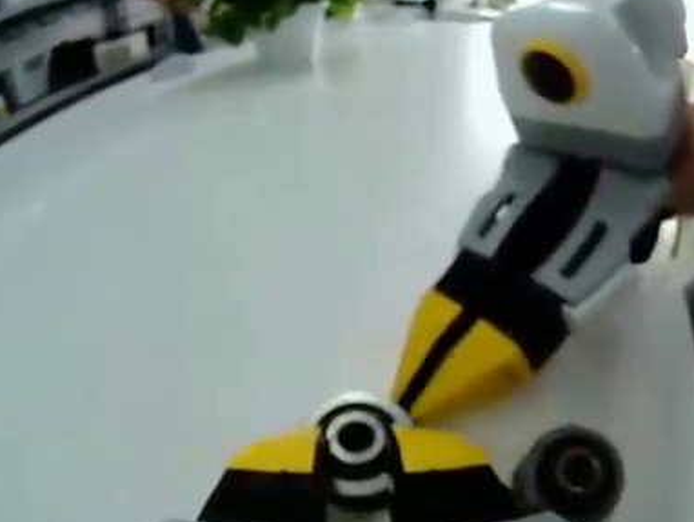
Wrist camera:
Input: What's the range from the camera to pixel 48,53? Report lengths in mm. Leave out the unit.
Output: 1359
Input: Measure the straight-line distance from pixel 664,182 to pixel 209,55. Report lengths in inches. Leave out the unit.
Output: 47.0
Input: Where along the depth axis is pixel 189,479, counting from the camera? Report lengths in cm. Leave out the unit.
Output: 12.7
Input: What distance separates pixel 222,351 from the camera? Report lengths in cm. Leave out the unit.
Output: 17.8
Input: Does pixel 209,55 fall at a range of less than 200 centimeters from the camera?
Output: yep
